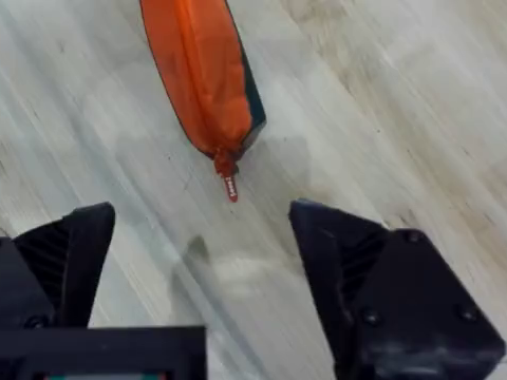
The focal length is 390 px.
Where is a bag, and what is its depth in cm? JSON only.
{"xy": [201, 63], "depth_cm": 30.4}
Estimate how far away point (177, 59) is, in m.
0.32
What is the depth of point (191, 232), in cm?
38.3
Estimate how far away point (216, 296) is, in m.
0.38
